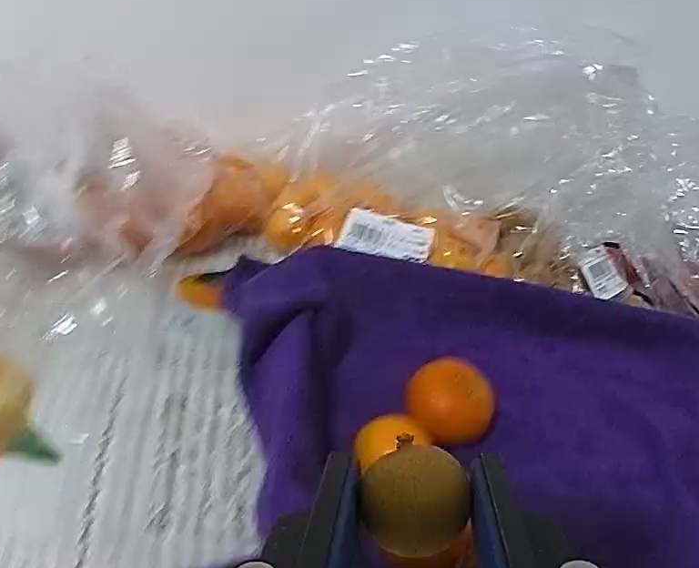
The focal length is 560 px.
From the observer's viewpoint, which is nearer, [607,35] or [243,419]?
[243,419]

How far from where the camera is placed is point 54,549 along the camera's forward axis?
175 millimetres

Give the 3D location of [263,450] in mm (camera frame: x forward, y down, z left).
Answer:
(224, 68, 37)

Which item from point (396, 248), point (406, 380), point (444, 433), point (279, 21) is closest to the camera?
point (444, 433)

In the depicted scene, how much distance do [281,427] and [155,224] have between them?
0.153m

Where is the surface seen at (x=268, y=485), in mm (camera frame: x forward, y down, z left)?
(185, 69, 29)

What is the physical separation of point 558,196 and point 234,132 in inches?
9.83

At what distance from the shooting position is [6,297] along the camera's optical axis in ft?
0.823

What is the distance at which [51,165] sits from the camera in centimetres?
27.4

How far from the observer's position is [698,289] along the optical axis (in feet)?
1.255

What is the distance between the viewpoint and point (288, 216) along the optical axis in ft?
1.203

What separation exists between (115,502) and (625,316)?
31.5cm

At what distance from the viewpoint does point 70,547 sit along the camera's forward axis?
0.582 feet

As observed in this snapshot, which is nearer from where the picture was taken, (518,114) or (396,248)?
(396,248)

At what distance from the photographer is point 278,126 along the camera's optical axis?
398 mm

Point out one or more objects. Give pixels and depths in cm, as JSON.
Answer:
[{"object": "small brownish-green round fruit", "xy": [416, 497], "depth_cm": 10.4}]

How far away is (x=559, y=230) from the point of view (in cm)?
38.3

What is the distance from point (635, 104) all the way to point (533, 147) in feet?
0.345
